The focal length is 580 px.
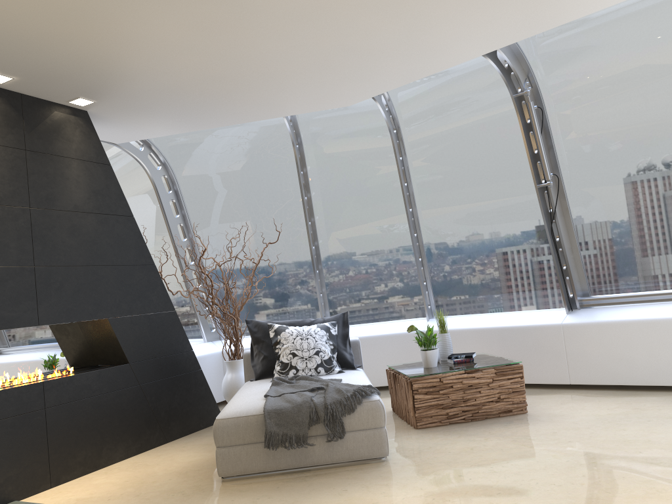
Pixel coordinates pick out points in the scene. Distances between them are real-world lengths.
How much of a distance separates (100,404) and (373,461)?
2.24 meters

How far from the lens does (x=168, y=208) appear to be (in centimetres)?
688

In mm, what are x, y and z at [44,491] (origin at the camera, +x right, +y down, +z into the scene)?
(-2048, 1684, 4086)

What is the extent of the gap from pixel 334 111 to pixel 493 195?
193 centimetres

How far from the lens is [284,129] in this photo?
6561 mm

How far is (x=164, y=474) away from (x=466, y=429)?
2269 mm

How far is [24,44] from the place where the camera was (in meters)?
3.61

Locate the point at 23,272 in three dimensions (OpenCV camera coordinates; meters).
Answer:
(-2.24, 0.15, 4.18)

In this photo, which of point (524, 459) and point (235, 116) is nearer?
point (524, 459)

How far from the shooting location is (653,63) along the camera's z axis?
16.1 ft

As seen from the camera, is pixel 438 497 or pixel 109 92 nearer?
pixel 438 497

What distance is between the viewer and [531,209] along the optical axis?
19.4 ft

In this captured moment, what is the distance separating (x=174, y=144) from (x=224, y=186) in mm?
739

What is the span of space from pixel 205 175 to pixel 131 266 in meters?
2.14

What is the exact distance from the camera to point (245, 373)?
223 inches

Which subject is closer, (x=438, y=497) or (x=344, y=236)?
(x=438, y=497)

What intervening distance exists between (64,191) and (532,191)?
4.31m

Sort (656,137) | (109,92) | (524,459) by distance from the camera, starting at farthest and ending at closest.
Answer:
(656,137) → (109,92) → (524,459)

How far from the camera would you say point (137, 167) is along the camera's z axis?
655 centimetres

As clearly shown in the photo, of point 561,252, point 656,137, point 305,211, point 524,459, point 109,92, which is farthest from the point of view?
point 305,211

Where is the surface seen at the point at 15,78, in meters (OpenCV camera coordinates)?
(-2.25, -1.22, 4.08)

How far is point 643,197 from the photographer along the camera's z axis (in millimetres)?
5273

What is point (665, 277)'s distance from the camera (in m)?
5.37
